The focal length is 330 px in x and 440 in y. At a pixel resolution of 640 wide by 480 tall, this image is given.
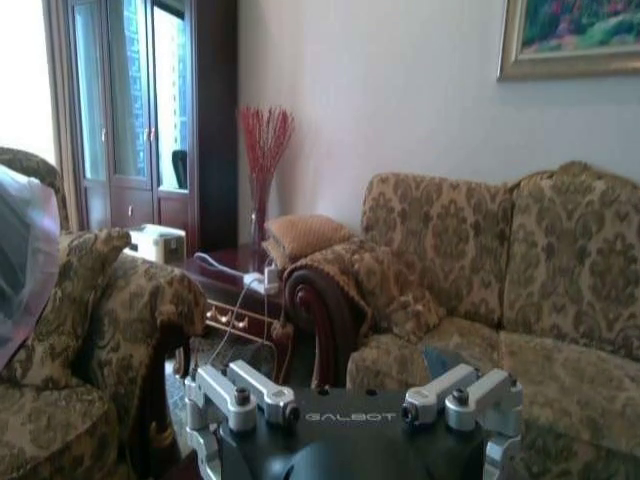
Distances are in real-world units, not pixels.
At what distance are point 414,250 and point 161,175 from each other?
186.6cm

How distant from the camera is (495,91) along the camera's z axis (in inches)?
70.50

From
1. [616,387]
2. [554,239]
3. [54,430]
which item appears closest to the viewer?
[54,430]

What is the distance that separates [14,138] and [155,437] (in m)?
2.630

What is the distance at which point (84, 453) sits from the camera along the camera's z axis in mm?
828

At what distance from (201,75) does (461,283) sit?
6.217 ft

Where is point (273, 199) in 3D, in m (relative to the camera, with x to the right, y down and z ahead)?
(-0.390, -0.255, 2.483)

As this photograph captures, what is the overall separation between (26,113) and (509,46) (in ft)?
11.634

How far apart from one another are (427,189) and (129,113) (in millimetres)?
2278

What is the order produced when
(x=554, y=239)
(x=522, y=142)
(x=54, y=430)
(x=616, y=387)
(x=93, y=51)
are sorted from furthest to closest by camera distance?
(x=93, y=51)
(x=522, y=142)
(x=554, y=239)
(x=616, y=387)
(x=54, y=430)

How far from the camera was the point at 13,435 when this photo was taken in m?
0.782

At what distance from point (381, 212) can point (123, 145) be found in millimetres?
2127

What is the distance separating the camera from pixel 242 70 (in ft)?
8.188

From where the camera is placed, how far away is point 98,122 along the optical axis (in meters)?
2.731

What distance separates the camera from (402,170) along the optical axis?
204.4 centimetres

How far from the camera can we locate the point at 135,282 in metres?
1.080

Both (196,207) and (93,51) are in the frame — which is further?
(93,51)

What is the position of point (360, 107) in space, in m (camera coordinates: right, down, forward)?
(0.234, -0.669, 2.126)

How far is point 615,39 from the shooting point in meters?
1.554

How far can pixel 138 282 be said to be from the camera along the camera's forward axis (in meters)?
1.079

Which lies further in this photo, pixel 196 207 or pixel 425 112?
pixel 196 207

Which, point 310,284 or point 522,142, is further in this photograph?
point 522,142

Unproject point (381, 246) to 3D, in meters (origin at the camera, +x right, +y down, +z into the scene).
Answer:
(0.313, 0.010, 1.794)
